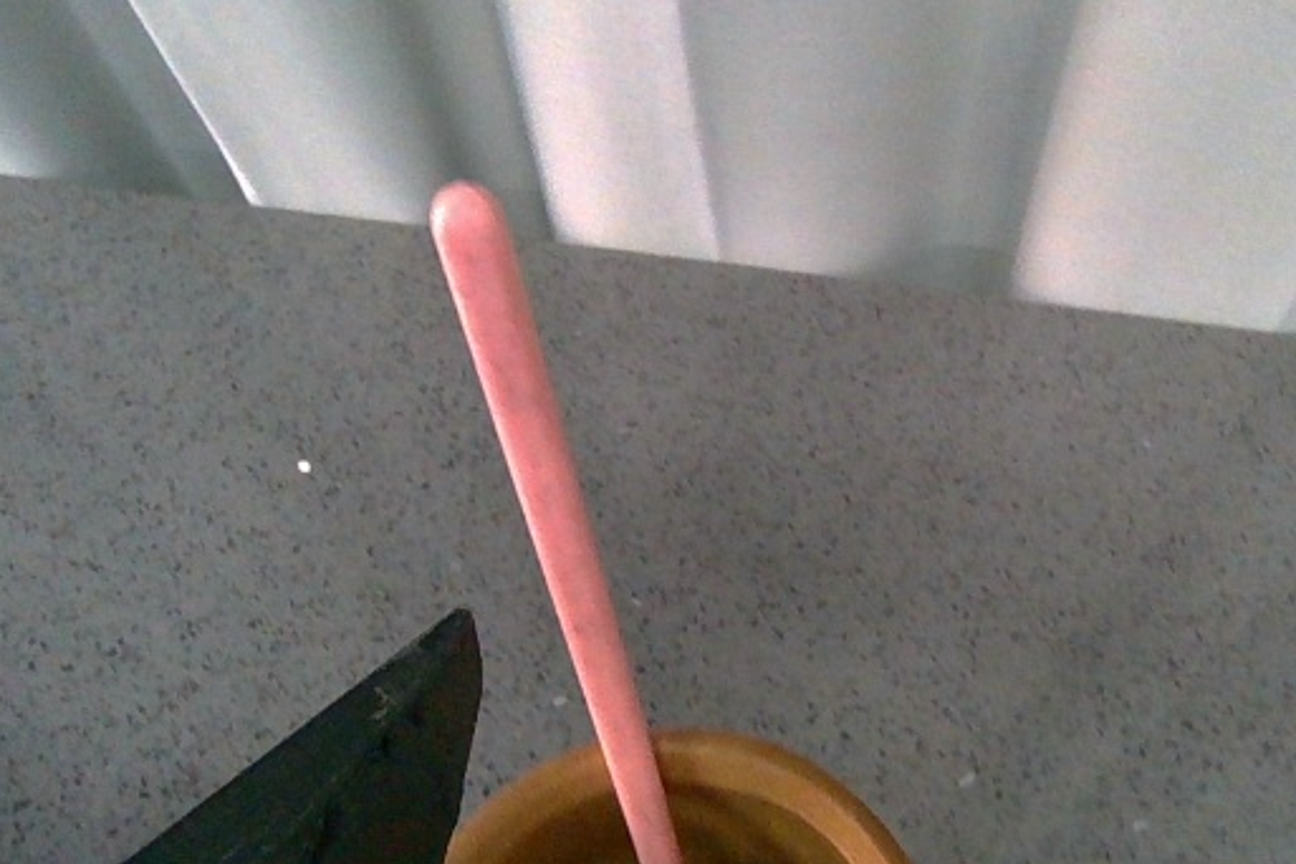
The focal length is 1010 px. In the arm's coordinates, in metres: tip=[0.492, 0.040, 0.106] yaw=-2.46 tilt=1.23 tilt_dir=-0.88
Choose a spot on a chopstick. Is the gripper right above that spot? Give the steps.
Chopstick: at (557, 529)
Going straight down, the gripper lands at: (847, 842)
Gap right in the image ~ -0.037 m
Gap up in the image ~ 0.022 m
Image right, in the arm's axes = (cos(yaw), sin(yaw)) = (cos(-2.46), sin(-2.46)) = (-0.777, -0.630)
Image up, in the arm's axes = (-sin(yaw), cos(yaw)) = (0.630, -0.777)
Move = gap right * image right + gap up * image up = -0.037 * (-0.777, -0.630) + 0.022 * (0.630, -0.777) = (0.043, 0.006) m
New position = tip + move = (0.492, 0.040) + (0.043, 0.006) = (0.535, 0.046) m
Distance to move = sqrt(0.043**2 + 0.006**2) = 0.043 m
Lined up (within 0.02 m)? 0.043 >= 0.02, so no
